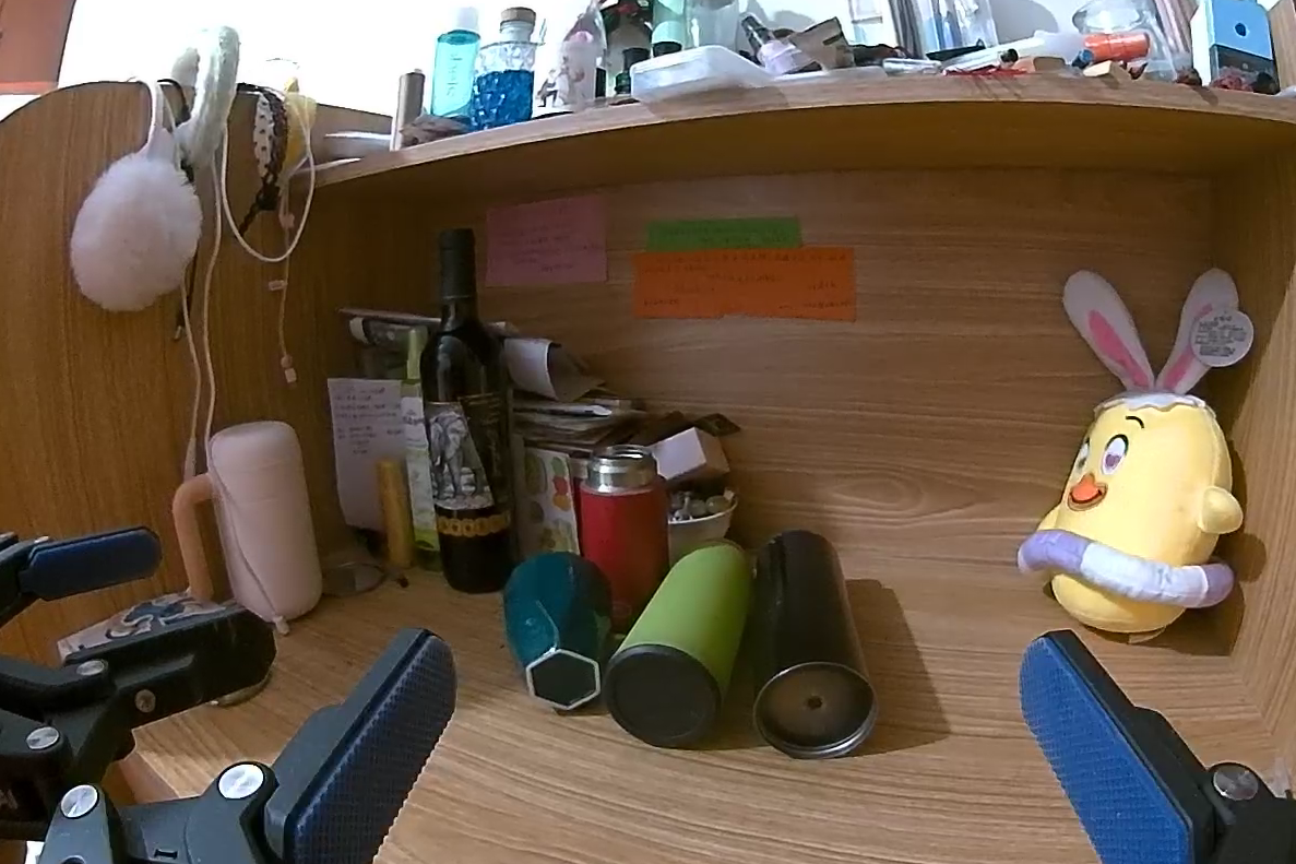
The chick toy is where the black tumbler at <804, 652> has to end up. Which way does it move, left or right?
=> right
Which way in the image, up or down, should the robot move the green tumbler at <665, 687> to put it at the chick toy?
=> up
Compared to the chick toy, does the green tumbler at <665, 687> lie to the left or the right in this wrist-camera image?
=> left
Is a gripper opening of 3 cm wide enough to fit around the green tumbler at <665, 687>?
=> No
